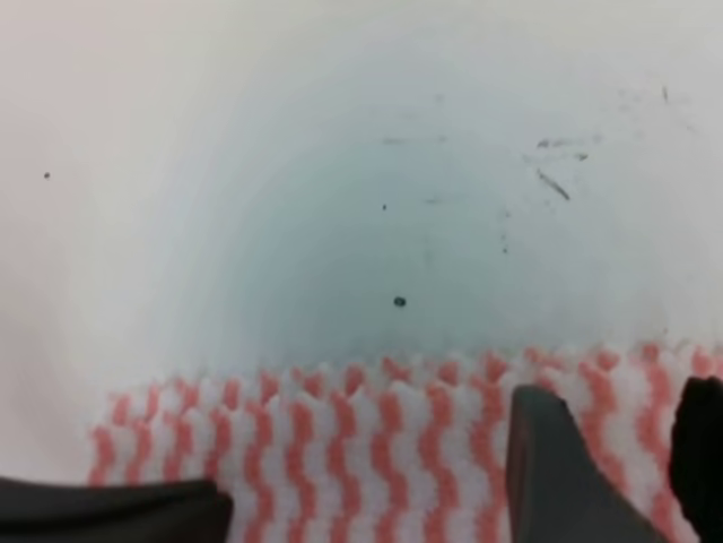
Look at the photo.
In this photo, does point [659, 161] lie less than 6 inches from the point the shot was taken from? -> No
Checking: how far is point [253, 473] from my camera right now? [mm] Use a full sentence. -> In this image, the depth of point [253, 473] is roughly 210 millimetres.
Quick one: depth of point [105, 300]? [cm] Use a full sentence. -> Relative to the camera, point [105, 300] sits at a depth of 25.9 centimetres.
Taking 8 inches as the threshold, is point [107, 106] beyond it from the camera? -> Yes
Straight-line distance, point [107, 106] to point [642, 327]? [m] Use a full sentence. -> Taking depth into account, point [107, 106] and point [642, 327] are 0.222 metres apart.
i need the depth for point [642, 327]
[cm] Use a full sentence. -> The estimated depth of point [642, 327] from the camera is 19.5 centimetres.
